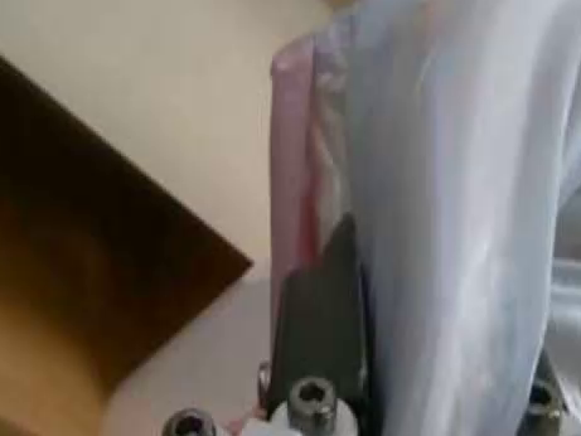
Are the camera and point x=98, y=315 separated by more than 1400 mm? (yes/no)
No
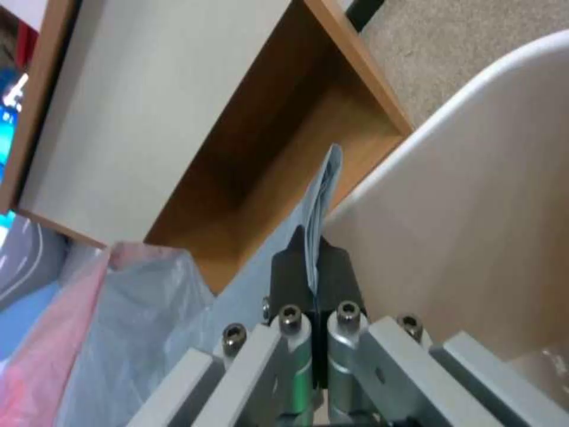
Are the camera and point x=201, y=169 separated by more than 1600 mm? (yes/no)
No
